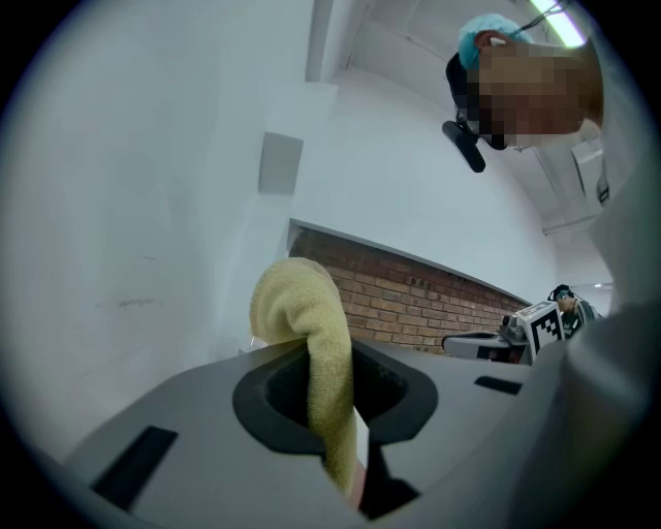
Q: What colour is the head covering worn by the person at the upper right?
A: The head covering is light blue.
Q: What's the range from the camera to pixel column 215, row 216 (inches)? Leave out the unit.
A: 14
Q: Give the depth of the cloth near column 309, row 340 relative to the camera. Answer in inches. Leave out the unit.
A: 3
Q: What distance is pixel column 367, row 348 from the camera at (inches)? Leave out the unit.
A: 3
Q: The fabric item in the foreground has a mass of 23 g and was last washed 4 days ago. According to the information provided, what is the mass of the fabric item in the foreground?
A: 23 g
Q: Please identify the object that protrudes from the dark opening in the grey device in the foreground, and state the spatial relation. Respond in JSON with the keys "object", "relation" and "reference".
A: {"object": "yellow cloth", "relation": "in", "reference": "dark opening in the grey device"}
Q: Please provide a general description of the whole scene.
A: The photograph shows a wide-angle interior view with pale walls, a section of exposed brickwork and a bright ceiling light. A grey device with a soft fabric item in its opening fills the foreground, while a person wearing a head covering and a head-mounted device appears at the upper right. Another person and a box-shaped object bearing a black-and-white pattern are visible in the background at the right.
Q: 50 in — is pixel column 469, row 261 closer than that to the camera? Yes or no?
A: Yes.
